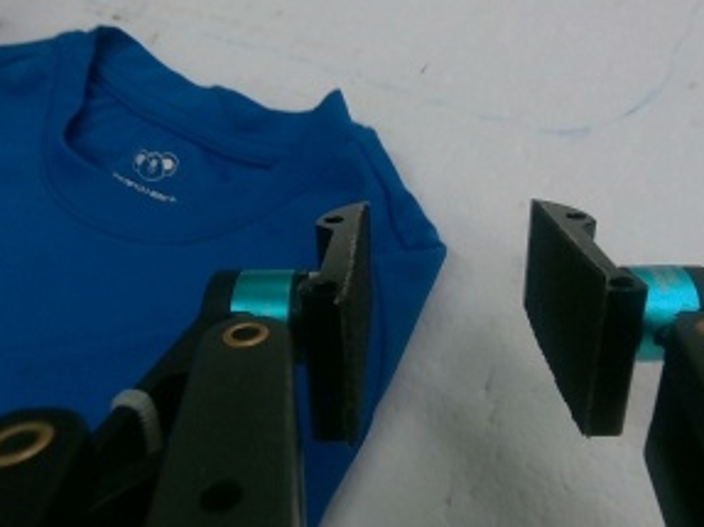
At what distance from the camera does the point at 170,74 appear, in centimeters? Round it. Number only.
21

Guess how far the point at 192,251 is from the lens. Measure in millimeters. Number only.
162

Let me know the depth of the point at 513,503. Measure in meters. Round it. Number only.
0.11

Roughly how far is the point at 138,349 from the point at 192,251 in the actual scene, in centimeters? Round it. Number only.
3

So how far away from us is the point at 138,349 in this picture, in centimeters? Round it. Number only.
15

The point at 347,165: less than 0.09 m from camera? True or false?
false

